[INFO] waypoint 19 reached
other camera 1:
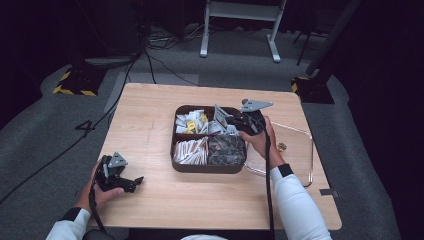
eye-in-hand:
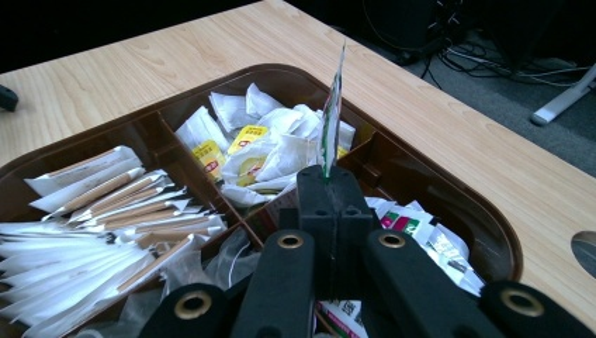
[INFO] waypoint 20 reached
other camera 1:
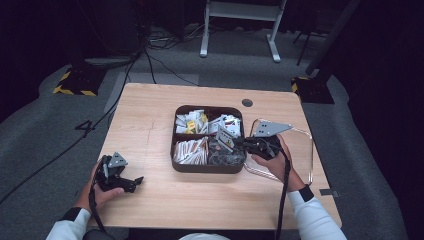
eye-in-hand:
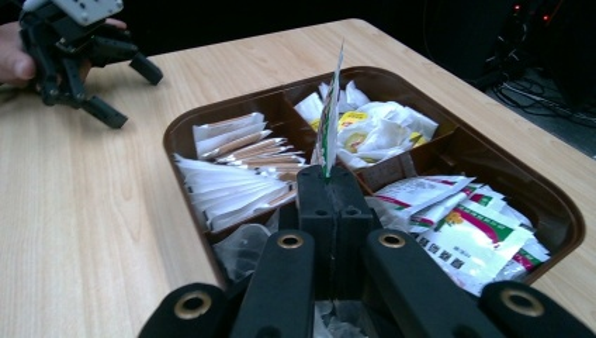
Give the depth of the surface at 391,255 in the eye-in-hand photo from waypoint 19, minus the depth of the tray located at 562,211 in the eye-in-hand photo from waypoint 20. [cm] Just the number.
-16.2
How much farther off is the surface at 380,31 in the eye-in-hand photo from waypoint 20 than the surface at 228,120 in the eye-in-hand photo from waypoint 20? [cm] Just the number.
28.0
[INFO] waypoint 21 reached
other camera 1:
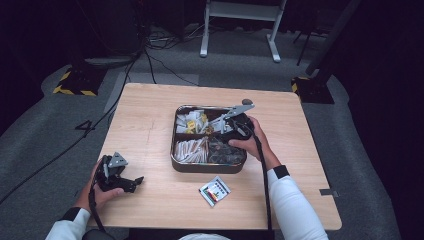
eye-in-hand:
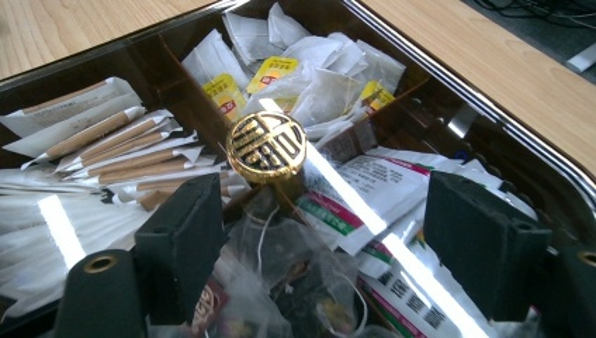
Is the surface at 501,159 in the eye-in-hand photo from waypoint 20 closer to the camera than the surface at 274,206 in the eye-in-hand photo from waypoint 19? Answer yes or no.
No.
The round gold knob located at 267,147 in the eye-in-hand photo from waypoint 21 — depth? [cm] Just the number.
12.1
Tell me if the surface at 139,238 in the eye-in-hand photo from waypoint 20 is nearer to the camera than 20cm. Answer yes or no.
No.
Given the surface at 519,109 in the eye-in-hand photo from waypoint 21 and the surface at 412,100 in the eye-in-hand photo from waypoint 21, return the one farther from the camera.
surface at 519,109 in the eye-in-hand photo from waypoint 21
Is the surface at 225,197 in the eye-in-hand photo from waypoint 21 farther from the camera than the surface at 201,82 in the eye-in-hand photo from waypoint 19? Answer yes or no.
No.
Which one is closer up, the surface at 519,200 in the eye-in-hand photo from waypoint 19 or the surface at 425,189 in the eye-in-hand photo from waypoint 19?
surface at 425,189 in the eye-in-hand photo from waypoint 19
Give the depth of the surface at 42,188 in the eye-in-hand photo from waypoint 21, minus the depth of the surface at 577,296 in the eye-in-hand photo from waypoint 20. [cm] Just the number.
-9.4
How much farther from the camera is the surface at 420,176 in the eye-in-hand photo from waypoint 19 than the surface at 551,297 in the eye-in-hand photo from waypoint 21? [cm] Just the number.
16.3
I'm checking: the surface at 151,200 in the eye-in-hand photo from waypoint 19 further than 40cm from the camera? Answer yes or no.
No.
